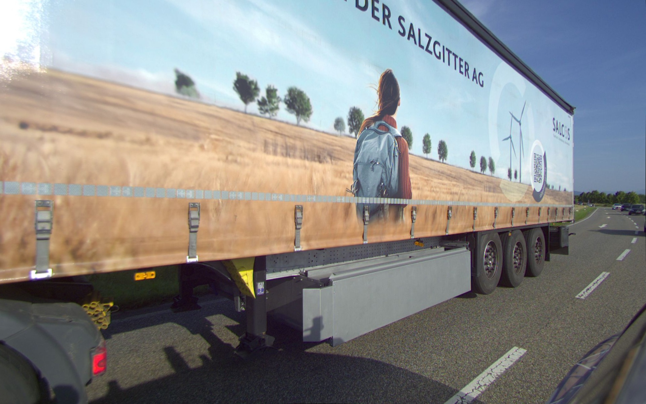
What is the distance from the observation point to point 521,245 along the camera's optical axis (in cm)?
610

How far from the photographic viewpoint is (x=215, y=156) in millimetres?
2431

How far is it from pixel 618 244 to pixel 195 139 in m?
15.5

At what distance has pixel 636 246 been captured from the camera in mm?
11557

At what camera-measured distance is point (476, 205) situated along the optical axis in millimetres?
4968

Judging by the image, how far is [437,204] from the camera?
4.22m

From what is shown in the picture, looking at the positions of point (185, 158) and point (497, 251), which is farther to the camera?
point (497, 251)

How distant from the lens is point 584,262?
8535mm

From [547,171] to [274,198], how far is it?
22.4 ft

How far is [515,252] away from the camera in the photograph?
5781 mm

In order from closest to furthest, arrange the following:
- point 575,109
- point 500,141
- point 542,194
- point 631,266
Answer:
1. point 500,141
2. point 542,194
3. point 631,266
4. point 575,109

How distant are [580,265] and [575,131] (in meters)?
3.41

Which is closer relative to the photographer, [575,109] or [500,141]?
[500,141]

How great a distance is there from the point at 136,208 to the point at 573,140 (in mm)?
10344

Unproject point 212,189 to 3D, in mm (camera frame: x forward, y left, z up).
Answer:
(2020, 644, 54)

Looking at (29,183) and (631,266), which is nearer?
(29,183)

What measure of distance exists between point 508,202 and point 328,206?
3.81 m

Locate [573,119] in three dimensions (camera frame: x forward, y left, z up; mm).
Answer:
(8699, -6628, 1986)

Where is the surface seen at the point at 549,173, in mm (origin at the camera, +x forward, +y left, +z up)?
(7171, -4965, 501)

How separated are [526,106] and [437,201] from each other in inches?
145

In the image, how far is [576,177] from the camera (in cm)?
892

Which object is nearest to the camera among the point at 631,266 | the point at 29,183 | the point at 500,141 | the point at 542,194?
the point at 29,183

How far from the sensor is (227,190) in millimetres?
2060
